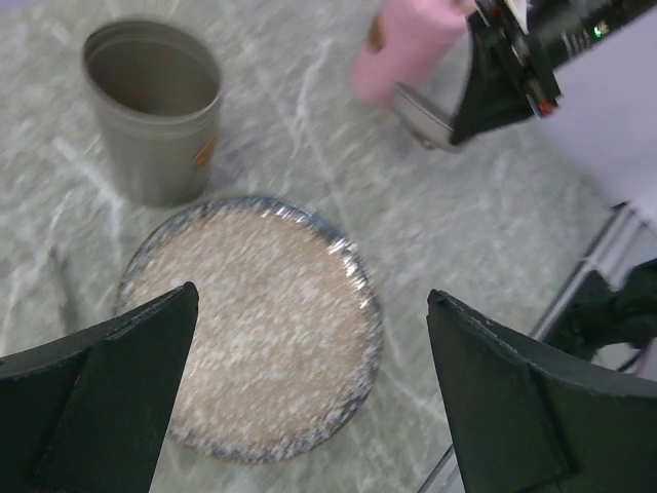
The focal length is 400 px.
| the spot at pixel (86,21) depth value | 19 inches. |
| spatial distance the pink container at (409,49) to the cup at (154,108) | 12 inches. |
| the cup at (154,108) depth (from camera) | 17 inches. |
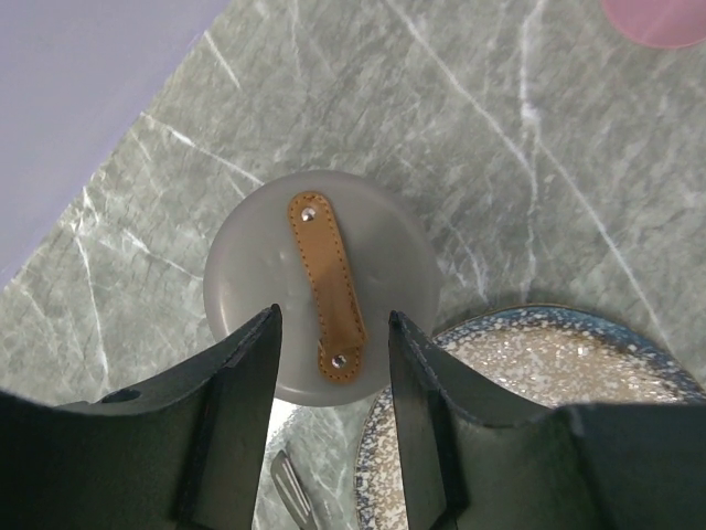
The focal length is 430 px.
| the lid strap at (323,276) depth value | 7 inches. |
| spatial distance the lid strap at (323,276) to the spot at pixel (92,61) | 11 inches. |
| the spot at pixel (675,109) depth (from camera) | 13 inches. |
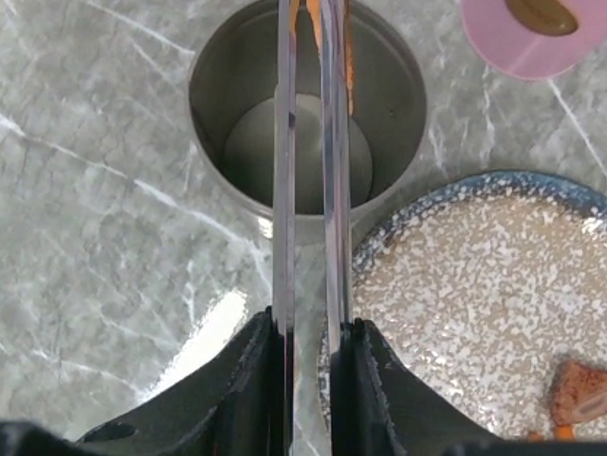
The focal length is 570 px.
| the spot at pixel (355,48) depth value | 11 inches. |
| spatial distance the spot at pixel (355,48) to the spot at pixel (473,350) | 9 inches. |
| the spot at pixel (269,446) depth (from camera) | 5 inches. |
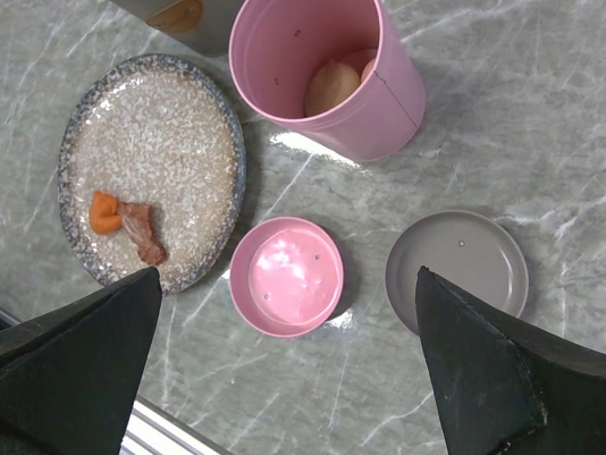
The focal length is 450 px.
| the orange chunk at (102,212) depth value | 20 inches. |
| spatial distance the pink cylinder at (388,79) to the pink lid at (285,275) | 9 inches. |
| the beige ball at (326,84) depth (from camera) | 15 inches. |
